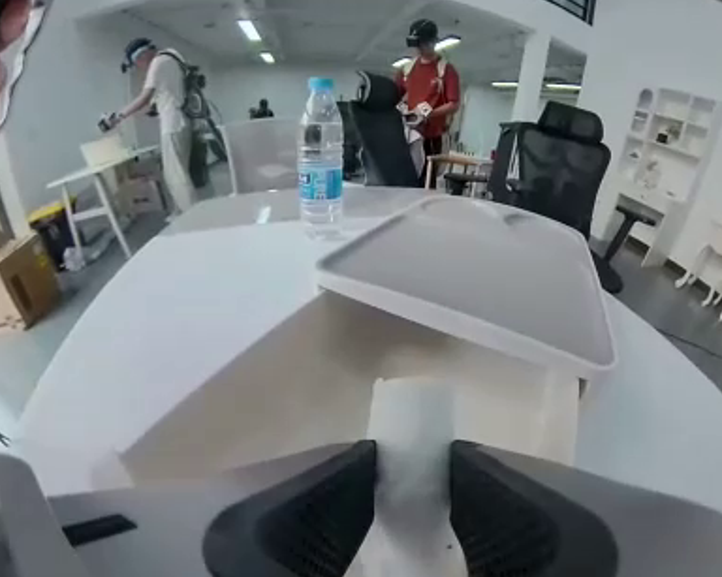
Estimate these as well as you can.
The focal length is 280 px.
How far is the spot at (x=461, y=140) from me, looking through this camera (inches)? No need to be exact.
195 in.

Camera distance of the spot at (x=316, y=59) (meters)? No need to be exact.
4.79 m.

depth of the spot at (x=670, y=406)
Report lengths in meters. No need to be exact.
0.16 m.

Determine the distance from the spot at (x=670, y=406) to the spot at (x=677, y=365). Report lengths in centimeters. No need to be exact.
9 cm.

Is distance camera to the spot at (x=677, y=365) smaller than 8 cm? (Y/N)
N.

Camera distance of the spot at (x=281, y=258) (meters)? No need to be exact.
0.39 m.

